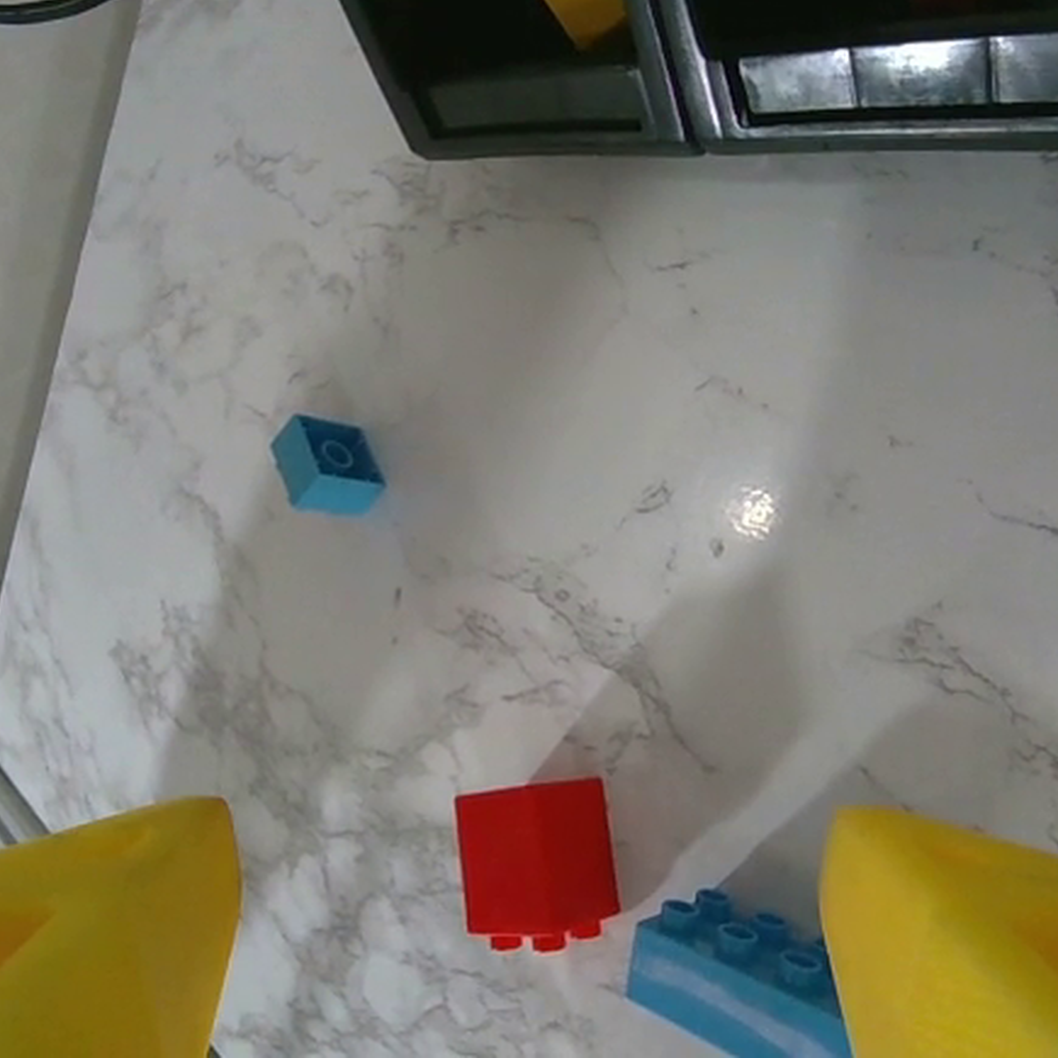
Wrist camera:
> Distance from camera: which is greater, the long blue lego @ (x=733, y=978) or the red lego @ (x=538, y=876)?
The red lego.
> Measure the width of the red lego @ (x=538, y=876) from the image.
42 millimetres.
